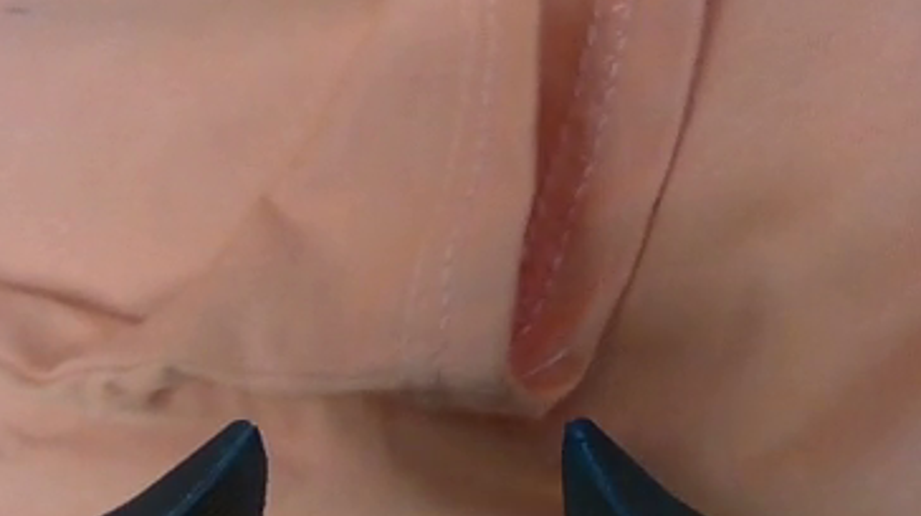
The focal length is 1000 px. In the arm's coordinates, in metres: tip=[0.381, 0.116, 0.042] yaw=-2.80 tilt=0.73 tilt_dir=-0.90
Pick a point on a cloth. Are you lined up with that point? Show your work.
Cloth: at (408, 87)
Where the gripper would land if lowered vertically: (440, 412)
Error right in the picture ≈ -0.004 m
Error up in the picture ≈ 0.052 m
Picture right, in the arm's axes = (cos(yaw), sin(yaw)) = (cos(-2.80), sin(-2.80)) = (-0.942, -0.335)
Picture up, in the arm's axes = (-sin(yaw), cos(yaw)) = (0.335, -0.942)
Move = error right × picture right + error up × picture up = -0.004 × (-0.942, -0.335) + 0.052 × (0.335, -0.942) = (0.021, -0.048) m
Goal = tip + move = (0.381, 0.116) + (0.021, -0.048) = (0.402, 0.068) m
Distance to move = √(0.021² + (-0.048)²) = 0.052 m
Lined up (within 0.02 m)? 0.052 ≥ 0.02, so no
